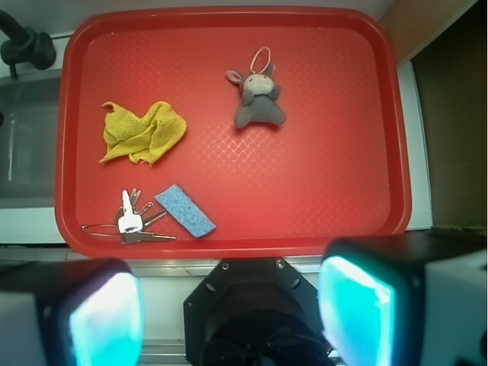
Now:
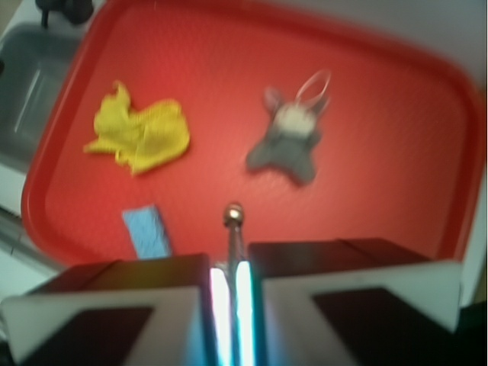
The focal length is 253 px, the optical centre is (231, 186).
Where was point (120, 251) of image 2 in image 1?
[162, 229]
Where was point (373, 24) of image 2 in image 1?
[284, 2]
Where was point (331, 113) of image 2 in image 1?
[278, 73]
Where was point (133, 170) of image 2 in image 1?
[151, 160]
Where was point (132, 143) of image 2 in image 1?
[144, 140]
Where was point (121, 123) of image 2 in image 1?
[134, 125]
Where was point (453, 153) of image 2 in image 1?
[369, 73]
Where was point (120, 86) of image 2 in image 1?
[112, 103]
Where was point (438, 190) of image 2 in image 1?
[368, 101]
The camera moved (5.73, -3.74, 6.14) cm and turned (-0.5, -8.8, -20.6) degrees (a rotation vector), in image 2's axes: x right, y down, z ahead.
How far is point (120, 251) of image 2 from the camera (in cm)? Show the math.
Match in image 1: (162, 229)
Lens distortion: small
Without the rotation = (162, 229) rotated by (0.5, 8.8, 20.6) degrees = (192, 206)
Shift in x = 192 − 120 = 72 px
Pixels from centre = 192 − 231 = -39 px
Depth = (focal length × move right − pixels from centre × move ahead) ÷ shift = (253 × 5.73 − (-39) × 6.14) ÷ 72 = (1449.69 − (-239.46)) ÷ 72 = 1689.15 ÷ 72 = 23.5 cm
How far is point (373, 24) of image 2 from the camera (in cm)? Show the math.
Match in image 1: (284, 2)
Lens distortion: too large to triangulate
Depth ≈ 23.7 cm
